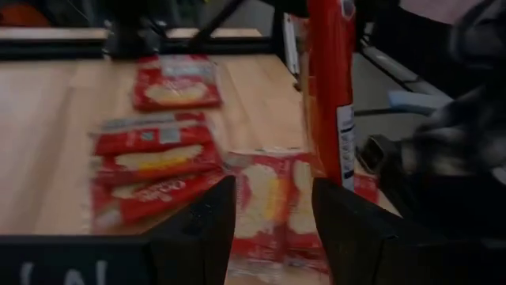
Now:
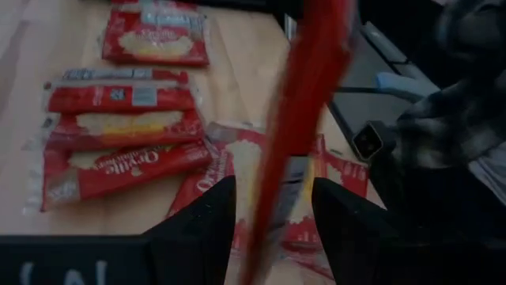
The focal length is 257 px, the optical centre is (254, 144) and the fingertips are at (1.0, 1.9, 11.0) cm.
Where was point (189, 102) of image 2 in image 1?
[207, 136]
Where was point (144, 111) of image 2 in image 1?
[170, 147]
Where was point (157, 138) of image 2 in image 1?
[182, 168]
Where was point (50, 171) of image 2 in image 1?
[98, 202]
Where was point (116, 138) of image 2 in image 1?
[149, 172]
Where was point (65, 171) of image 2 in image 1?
[109, 202]
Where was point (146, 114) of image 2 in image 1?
[172, 149]
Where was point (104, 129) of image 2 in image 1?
[139, 165]
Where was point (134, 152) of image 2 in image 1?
[163, 182]
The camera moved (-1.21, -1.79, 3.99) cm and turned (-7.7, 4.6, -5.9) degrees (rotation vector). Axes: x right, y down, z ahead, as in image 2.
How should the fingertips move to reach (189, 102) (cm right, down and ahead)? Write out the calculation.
Same point in image 1: (207, 136)
Lens distortion: small
Corrected for the turn = (207, 136) rotated by (7.7, -4.6, 5.9) degrees = (187, 95)
Disparity in y = 95 - 102 = -7 px, too small to triangulate
Depth by eye ≈ 33.9 cm
Right of the camera = (x - centre x) · depth / focal length = (189 - 254) · 33.9 / 257 = -8.6 cm
Down from the camera = (y - centre y) · depth / focal length = (102 - 144) · 33.9 / 257 = -5.5 cm
From the fingertips = (right, down, depth) - fingertips = (-8.6, -5.5, 33.9) - (1.0, 1.9, 11.0) = (-9.6, -7.4, 22.9) cm
Would closing now pinch that exact spot? no
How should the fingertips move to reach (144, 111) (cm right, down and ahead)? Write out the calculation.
Same point in image 1: (170, 147)
Lens distortion: small
Corrected for the turn = (170, 147) rotated by (7.7, -4.6, 5.9) degrees = (147, 102)
Disparity in y = 102 - 111 = -9 px, too small to triangulate
Depth by eye ≈ 31.8 cm
Right of the camera ≈ -13.8 cm
Down from the camera ≈ -4.2 cm
From the fingertips = (right, down, depth) - fingertips = (-13.8, -4.2, 31.8) - (1.0, 1.9, 11.0) = (-14.8, -6.1, 20.8) cm
Would closing now pinch that exact spot? no
